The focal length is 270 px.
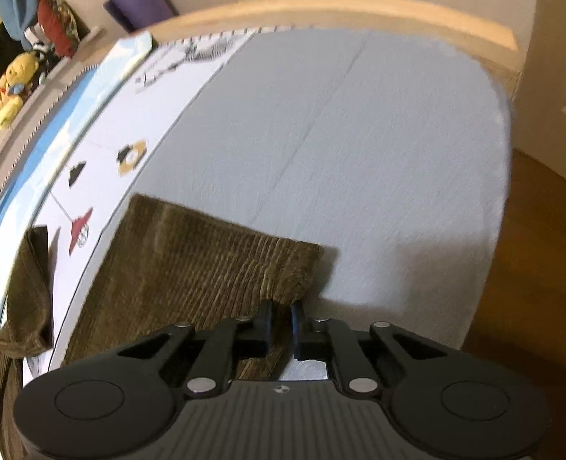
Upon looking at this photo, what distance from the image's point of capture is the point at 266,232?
216mm

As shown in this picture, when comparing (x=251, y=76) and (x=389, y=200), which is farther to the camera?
(x=251, y=76)

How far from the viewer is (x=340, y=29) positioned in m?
0.306

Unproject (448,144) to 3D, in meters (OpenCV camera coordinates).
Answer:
(0.141, -0.074, 0.195)

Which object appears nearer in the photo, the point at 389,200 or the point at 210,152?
the point at 389,200

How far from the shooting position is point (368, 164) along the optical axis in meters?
0.211

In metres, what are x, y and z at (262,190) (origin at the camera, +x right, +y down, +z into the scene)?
(-0.017, -0.034, 0.234)

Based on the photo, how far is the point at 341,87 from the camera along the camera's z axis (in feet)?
0.841

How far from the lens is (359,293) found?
175 millimetres

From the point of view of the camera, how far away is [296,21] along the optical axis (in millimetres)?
336

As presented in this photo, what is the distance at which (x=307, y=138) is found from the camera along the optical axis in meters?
0.242

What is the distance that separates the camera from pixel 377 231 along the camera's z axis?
18.8 centimetres

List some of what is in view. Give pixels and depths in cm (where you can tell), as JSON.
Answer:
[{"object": "bed", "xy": [359, 160], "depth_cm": 21.6}, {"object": "leg cuff", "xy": [249, 259]}]

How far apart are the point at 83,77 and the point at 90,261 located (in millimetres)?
1074

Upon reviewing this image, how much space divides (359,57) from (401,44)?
0.062 metres

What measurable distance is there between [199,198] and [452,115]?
0.255 m

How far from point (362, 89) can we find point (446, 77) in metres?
0.098

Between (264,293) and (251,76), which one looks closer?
(264,293)
